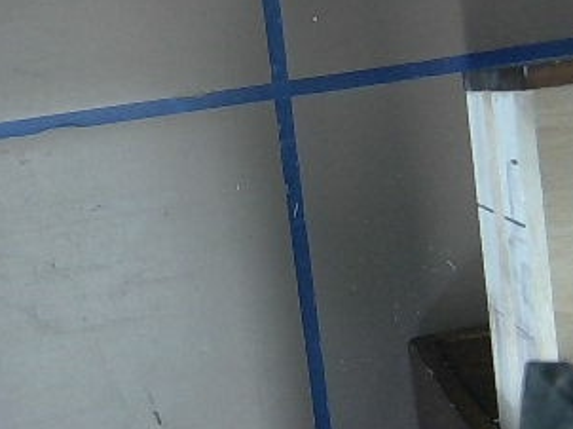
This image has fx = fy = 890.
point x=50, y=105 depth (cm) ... 50.7
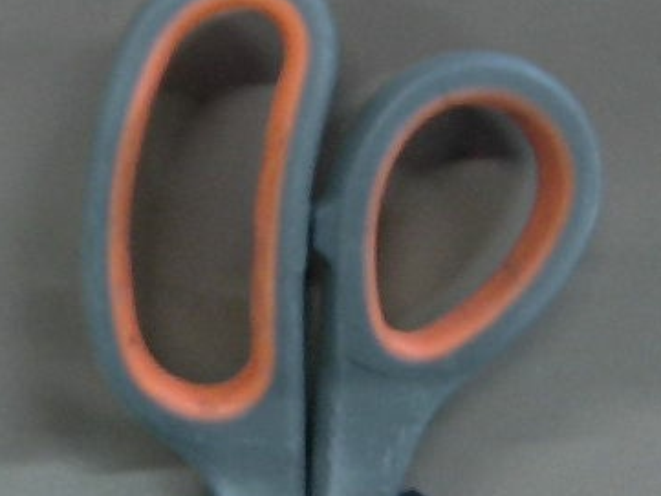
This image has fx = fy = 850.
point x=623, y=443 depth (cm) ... 15.9
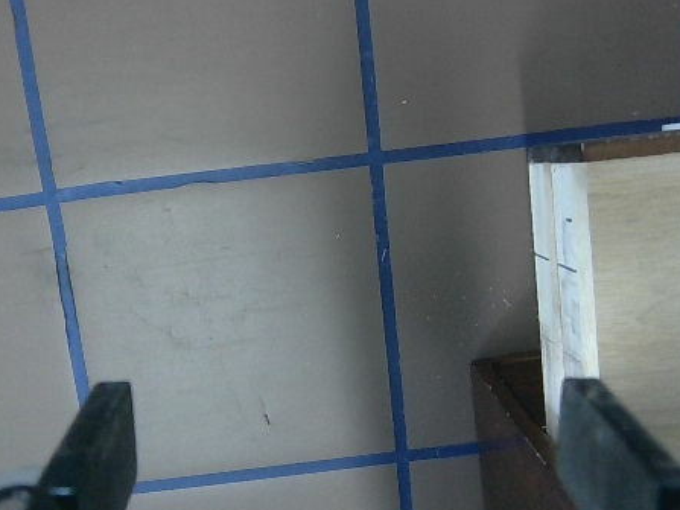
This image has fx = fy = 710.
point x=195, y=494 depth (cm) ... 56.2
